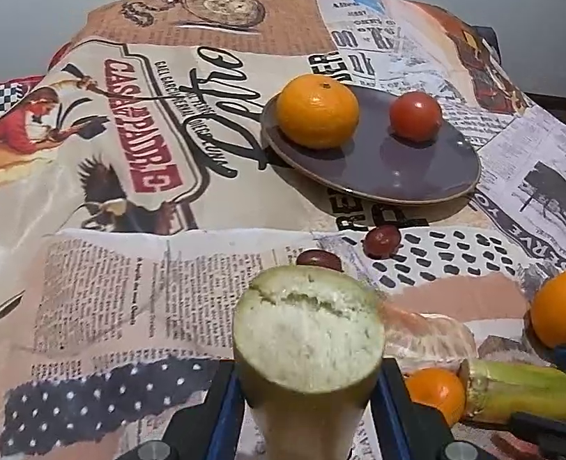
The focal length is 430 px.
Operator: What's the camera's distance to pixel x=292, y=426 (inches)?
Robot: 3.8 inches.
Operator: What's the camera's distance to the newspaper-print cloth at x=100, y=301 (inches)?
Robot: 9.0 inches.
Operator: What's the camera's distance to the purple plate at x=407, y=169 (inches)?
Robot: 13.8 inches.
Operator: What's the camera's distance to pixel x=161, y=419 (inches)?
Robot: 7.2 inches.
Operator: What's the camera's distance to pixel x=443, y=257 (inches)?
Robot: 11.2 inches.
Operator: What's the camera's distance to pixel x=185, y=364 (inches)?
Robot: 8.0 inches.
